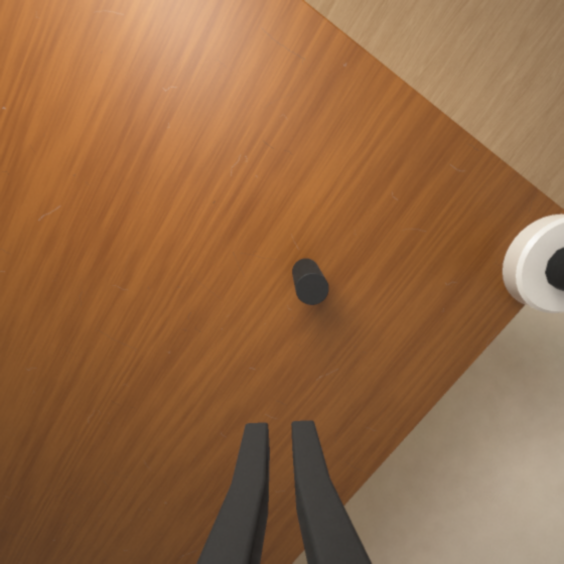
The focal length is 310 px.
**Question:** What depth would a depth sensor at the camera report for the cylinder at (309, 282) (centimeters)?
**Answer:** 23.5 cm

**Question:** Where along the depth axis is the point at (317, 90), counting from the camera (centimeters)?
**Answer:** 25.2 cm

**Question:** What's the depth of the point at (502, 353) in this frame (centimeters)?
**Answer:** 65.0 cm

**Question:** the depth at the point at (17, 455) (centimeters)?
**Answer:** 34.4 cm

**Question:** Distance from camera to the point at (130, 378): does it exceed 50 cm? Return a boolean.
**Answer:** false

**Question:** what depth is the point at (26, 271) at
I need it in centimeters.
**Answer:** 28.8 cm

